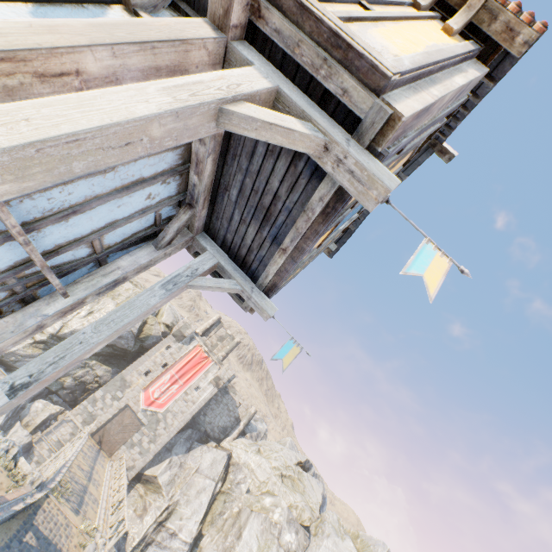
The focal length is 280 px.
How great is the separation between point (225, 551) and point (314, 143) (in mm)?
34393

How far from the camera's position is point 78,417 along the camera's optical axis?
27.3 metres

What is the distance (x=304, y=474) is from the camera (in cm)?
3544

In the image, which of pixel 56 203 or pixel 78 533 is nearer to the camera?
pixel 56 203

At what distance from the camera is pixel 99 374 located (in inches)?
1192

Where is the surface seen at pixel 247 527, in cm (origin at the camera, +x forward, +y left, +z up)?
(2591, 271, -2360)

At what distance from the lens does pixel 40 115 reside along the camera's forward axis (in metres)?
1.28

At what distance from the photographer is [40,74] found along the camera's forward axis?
154cm

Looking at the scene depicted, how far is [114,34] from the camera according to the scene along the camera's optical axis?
1.74 meters

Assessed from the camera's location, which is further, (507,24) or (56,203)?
(507,24)

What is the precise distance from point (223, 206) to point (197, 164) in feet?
2.24

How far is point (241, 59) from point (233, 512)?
37.3 metres

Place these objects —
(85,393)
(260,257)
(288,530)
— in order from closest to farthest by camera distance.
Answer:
(260,257) < (288,530) < (85,393)

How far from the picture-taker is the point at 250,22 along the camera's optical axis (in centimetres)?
227

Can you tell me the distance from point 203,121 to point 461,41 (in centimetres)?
367

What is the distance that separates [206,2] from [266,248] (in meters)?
2.49

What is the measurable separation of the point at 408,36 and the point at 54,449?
3687 cm

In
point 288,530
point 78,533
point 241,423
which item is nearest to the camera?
point 78,533

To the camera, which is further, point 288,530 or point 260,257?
point 288,530

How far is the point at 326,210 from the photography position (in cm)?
283

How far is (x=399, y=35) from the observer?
2.56 m

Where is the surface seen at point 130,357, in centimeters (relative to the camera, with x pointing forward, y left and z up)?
(3319, 1748, -980)

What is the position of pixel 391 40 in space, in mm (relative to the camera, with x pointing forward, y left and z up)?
(2398, -1001, 2050)
